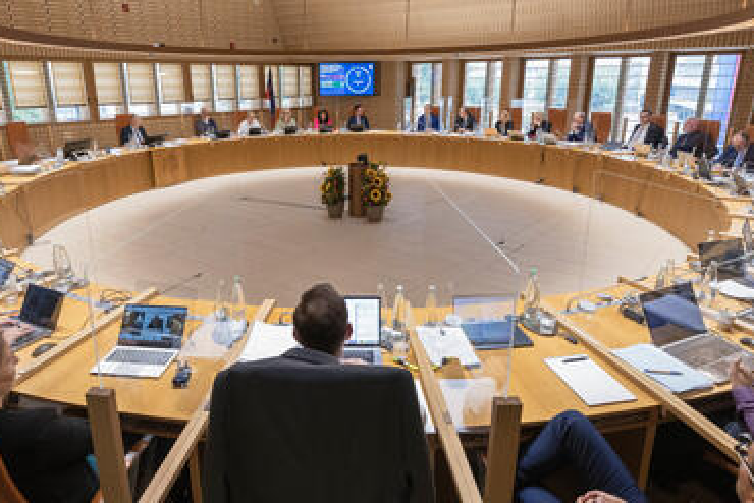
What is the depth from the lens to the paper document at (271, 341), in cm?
213.1
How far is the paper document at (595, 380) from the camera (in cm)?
194.5
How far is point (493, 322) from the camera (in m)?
2.02
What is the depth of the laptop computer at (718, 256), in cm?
281.2
